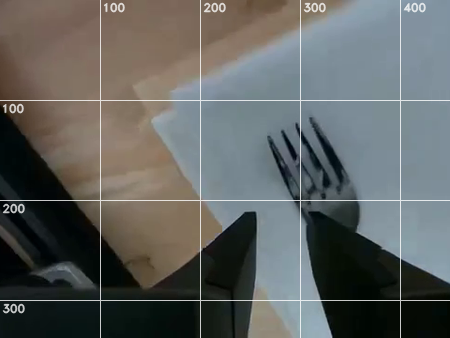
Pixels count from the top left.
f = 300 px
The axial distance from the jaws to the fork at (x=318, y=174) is 1 in.
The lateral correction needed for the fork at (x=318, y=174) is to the right.
